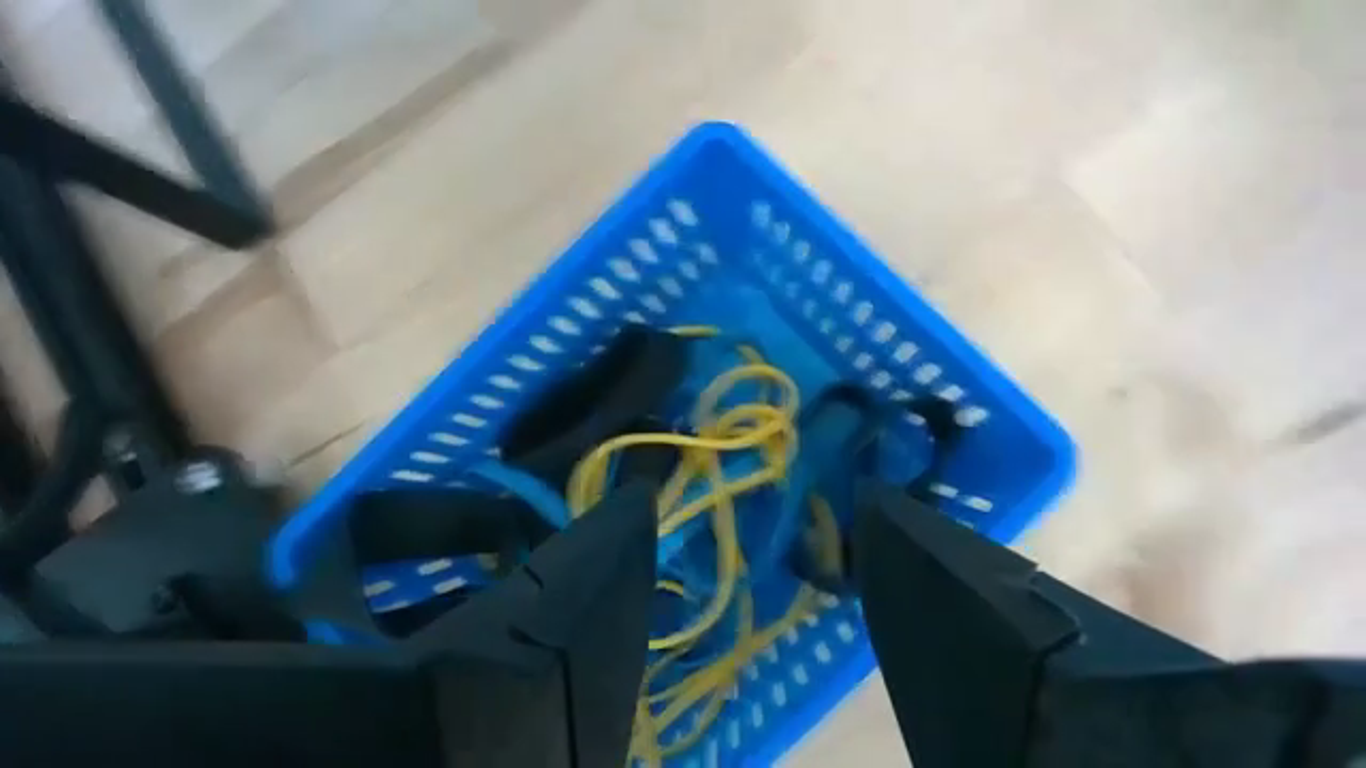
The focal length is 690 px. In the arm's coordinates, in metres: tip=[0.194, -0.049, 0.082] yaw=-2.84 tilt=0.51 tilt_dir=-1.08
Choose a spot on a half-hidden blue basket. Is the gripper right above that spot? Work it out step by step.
Half-hidden blue basket: pixel (713, 248)
Where the gripper would land: (758, 504)
Offset right in the image ≈ -0.012 m
Offset up in the image ≈ 0.073 m
Image right, in the arm's axes = (cos(yaw), sin(yaw)) = (cos(-2.84), sin(-2.84)) = (-0.955, -0.297)
Image up, in the arm's axes = (-sin(yaw), cos(yaw)) = (0.297, -0.955)
Move = offset right × image right + offset up × image up = -0.012 × (-0.955, -0.297) + 0.073 × (0.297, -0.955) = (0.033, -0.066) m
Goal = tip + move = (0.194, -0.049) + (0.033, -0.066) = (0.227, -0.115) m
Distance to move = √(0.033² + (-0.066)²) = 0.074 m
Lined up (within 0.02 m)? 0.074 ≥ 0.02, so no
